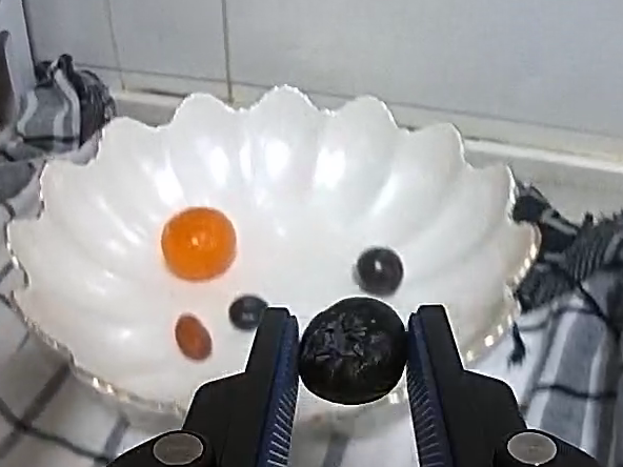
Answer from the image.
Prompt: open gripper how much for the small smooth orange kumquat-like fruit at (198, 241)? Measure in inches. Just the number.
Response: 1.7

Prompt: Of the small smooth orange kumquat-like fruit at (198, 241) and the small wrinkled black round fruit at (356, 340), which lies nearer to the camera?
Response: small wrinkled black round fruit

